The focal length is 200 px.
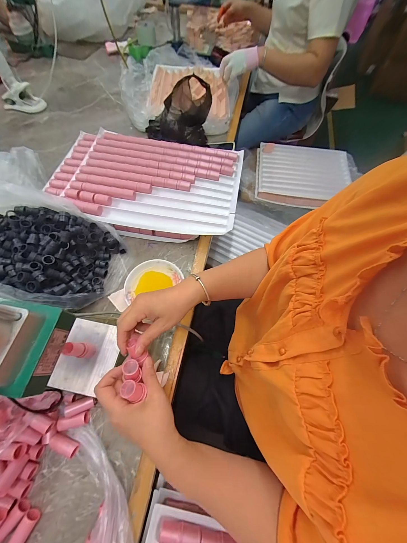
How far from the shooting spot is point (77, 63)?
0.910 metres

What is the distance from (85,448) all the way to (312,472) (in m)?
0.369

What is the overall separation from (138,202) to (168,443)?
0.492m

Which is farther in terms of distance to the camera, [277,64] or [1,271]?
[277,64]

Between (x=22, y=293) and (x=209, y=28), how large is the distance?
5.277ft

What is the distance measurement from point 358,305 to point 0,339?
345mm

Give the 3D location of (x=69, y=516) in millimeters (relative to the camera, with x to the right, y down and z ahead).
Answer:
(-211, 386, 320)

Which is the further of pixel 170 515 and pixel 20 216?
pixel 20 216

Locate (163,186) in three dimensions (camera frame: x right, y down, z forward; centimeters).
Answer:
(-10.6, -22.8, 54.4)

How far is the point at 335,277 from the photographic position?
0.219 m

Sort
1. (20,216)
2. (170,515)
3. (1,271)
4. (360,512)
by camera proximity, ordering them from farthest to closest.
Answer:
1. (20,216)
2. (1,271)
3. (170,515)
4. (360,512)

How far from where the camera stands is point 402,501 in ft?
0.421

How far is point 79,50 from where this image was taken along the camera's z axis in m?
0.995

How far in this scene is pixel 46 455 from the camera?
1.165ft

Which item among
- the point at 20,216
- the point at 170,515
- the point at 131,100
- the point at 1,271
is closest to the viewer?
the point at 170,515

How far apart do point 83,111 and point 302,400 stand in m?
1.083

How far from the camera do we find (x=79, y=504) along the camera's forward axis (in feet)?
1.072

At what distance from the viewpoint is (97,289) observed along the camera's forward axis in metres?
0.465

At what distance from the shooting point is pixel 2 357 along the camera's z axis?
19.3cm

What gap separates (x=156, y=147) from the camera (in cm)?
59.3

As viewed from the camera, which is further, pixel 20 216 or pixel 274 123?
pixel 274 123

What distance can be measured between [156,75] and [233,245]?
775mm

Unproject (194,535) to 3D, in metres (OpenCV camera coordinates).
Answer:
(-0.012, 0.374, 0.288)
